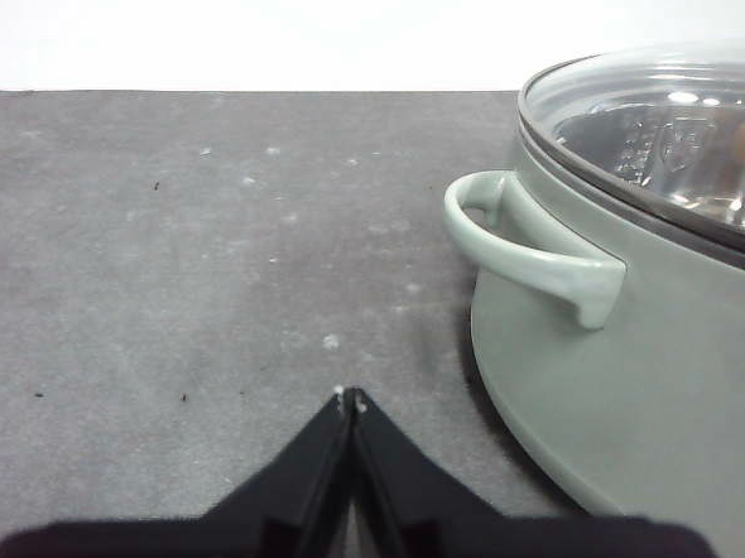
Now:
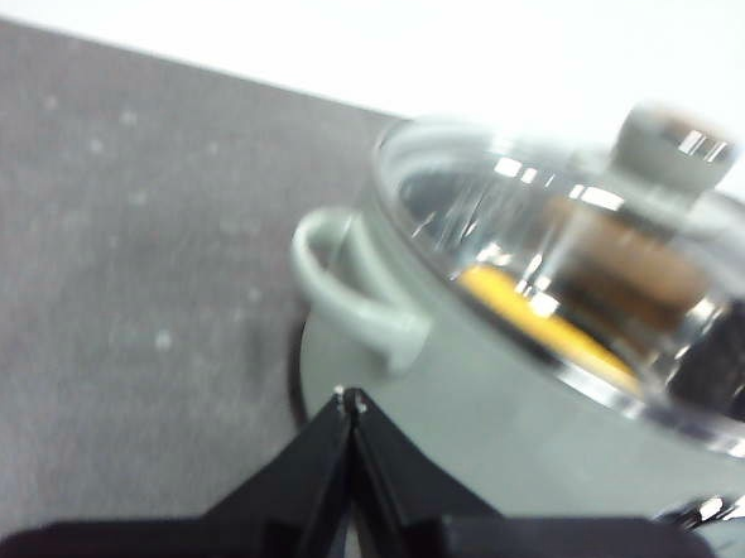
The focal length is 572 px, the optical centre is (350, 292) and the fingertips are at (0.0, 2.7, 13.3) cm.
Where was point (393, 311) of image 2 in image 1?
[575, 257]
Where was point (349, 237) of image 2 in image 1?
[506, 194]
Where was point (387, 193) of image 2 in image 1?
[542, 136]
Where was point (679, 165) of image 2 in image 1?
out of view
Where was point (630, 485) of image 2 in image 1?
out of view
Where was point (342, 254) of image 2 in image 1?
[501, 214]
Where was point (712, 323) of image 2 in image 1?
out of view
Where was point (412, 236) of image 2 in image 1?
[585, 167]
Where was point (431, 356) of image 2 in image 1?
[633, 300]
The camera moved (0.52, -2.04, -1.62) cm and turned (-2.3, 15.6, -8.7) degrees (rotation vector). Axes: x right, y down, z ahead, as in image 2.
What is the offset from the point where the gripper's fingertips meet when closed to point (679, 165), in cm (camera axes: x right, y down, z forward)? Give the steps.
Match in image 1: out of view, so can't triangulate
Depth by eye ≈ 22.8 cm
Right of the camera = (x - centre x) × depth / focal length = (679 - 350) × 22.8 / 572 = 13.1 cm
Down from the camera = (y - centre y) × depth / focal length = (165 - 292) × 22.8 / 572 = -5.1 cm
Offset = (right, down, depth) - fingertips = (13.1, -5.1, 22.8) - (0.0, 2.7, 13.3) = (13.1, -7.8, 9.5) cm
Is that point where the fingertips would close? no
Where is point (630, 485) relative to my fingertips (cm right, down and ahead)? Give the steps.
Match in image 1: out of view, so can't triangulate
Depth by eye ≈ 18.7 cm
Right of the camera = (x - centre x) × depth / focal length = (630 - 350) × 18.7 / 572 = 9.2 cm
Down from the camera = (y - centre y) × depth / focal length = (485 - 292) × 18.7 / 572 = 6.3 cm
Offset = (right, down, depth) - fingertips = (9.2, 6.3, 18.7) - (0.0, 2.7, 13.3) = (9.2, 3.6, 5.4) cm
Is that point where the fingertips would close? no
